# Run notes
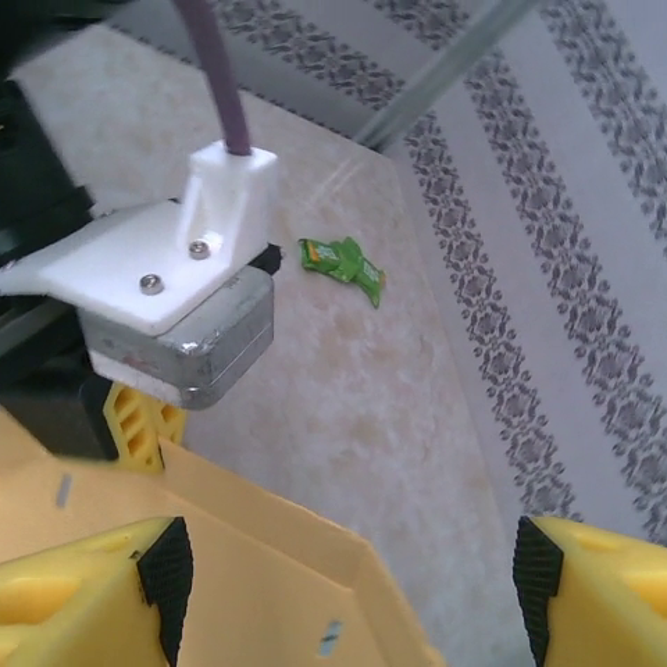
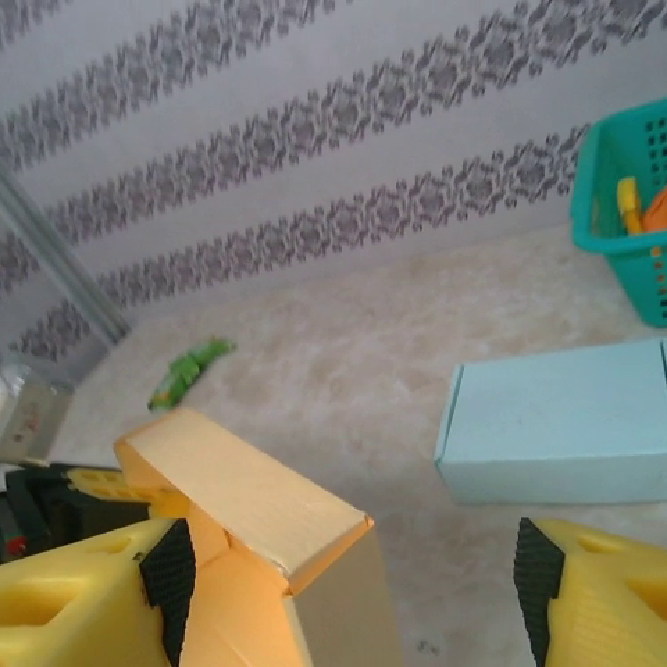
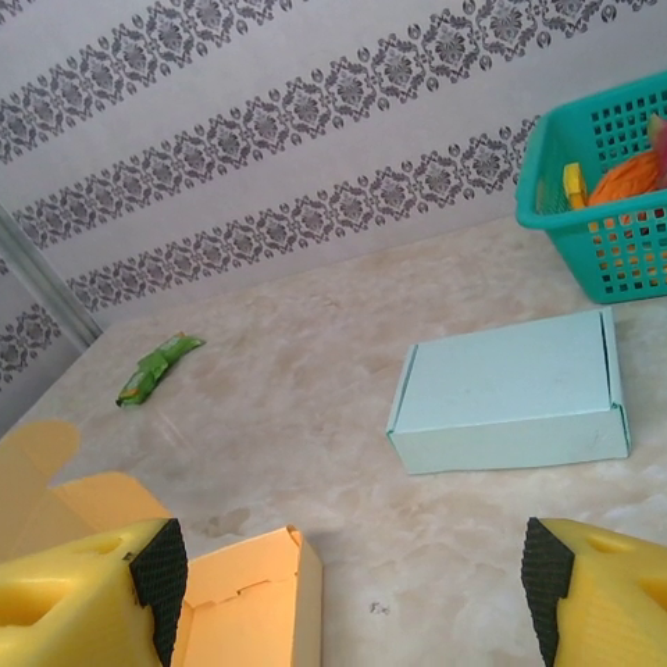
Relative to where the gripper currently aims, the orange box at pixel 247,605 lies 6.9 cm to the left and 24.6 cm down.
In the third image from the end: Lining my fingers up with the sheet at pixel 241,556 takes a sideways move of 4.9 cm to the left.
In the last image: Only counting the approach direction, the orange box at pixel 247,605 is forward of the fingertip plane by 18.2 cm.
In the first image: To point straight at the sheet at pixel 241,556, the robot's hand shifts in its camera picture down.
